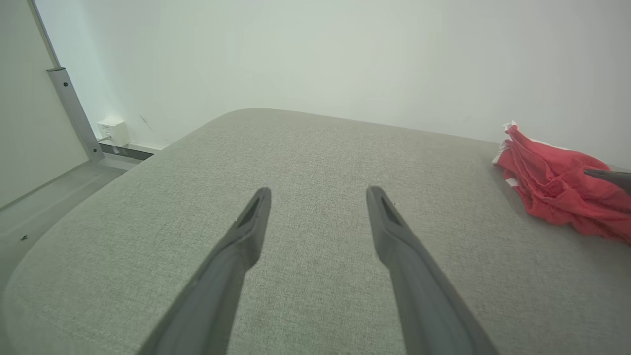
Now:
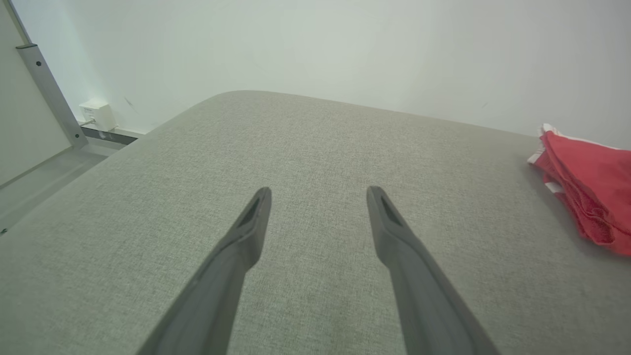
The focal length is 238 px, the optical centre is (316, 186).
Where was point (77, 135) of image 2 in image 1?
[94, 150]
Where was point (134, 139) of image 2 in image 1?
[149, 154]
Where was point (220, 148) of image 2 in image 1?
[237, 154]
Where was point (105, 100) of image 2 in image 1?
[121, 118]
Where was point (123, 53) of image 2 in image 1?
[142, 76]
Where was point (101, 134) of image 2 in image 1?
[115, 149]
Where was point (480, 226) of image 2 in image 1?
[452, 212]
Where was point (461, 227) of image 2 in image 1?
[436, 212]
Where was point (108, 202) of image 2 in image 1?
[148, 196]
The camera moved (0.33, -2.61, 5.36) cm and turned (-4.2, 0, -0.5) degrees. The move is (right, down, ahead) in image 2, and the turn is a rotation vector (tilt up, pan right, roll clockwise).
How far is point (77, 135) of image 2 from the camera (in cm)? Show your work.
Same point in image 1: (94, 150)
Lens distortion: too large to triangulate
Depth by eye: about 72.8 cm
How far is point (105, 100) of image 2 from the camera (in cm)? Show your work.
Same point in image 1: (121, 118)
Lens distortion: too large to triangulate
Depth by eye: about 80.0 cm
